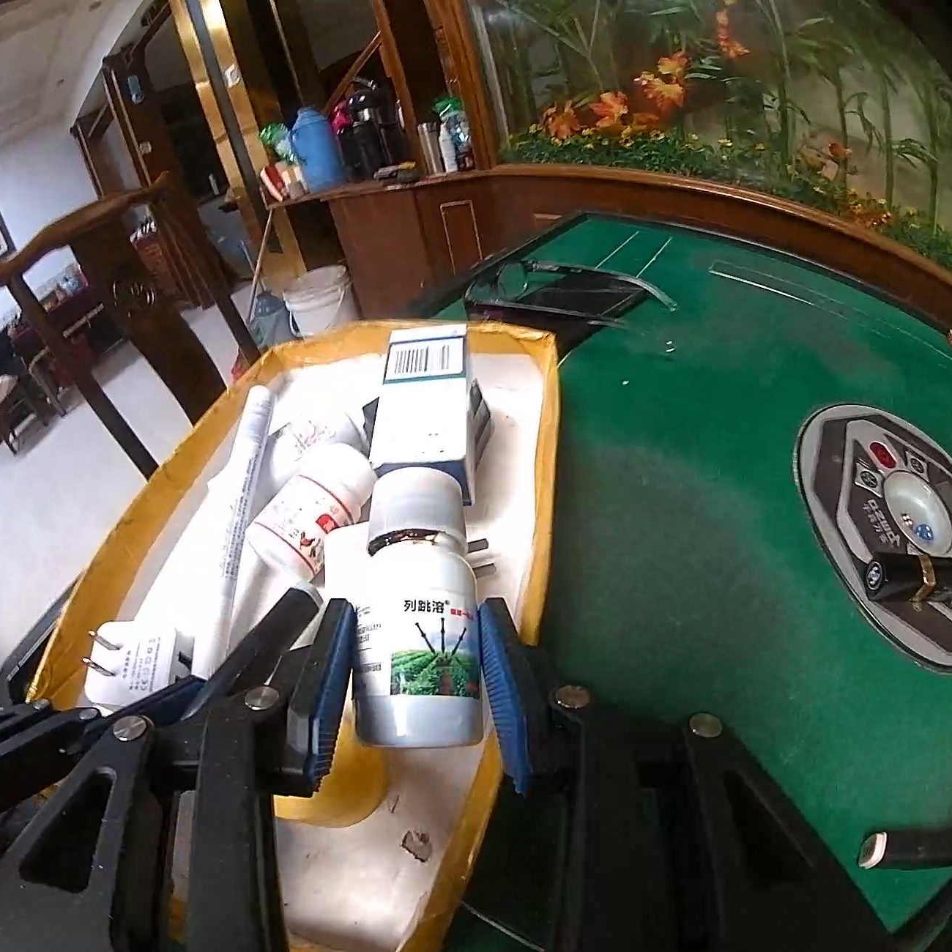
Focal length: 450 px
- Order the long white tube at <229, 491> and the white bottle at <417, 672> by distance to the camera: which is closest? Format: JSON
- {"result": "white bottle"}
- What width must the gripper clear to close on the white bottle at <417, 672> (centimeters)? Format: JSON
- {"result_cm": 3.1}
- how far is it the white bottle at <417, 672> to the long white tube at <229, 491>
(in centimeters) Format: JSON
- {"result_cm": 12.8}
